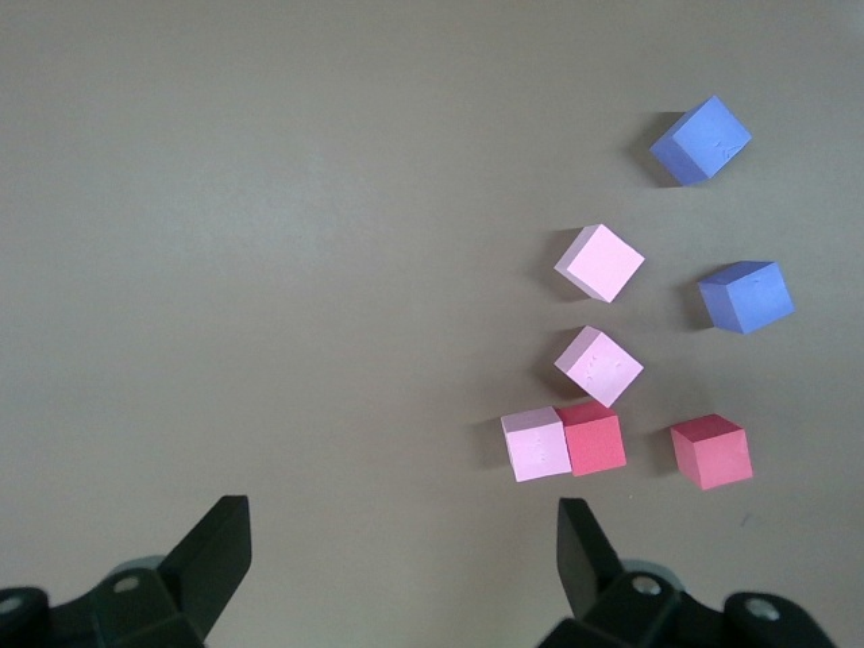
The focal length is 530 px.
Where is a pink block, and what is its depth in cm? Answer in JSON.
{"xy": [598, 262], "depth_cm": 55.5}
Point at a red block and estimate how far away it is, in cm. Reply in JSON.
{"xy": [591, 428], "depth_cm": 58.2}
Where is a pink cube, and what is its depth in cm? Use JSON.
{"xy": [712, 452], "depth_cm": 58.6}
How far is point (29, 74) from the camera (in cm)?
59.1
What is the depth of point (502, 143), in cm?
60.0
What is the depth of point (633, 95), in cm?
59.3
